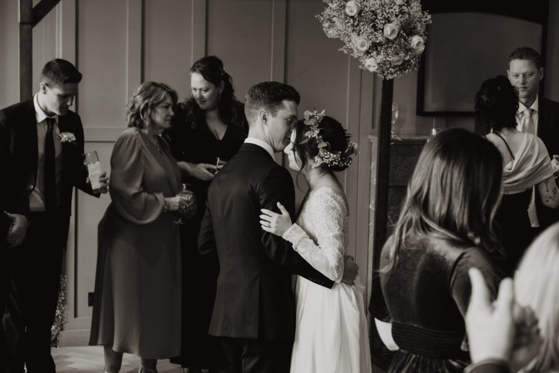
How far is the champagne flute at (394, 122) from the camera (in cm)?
568.4
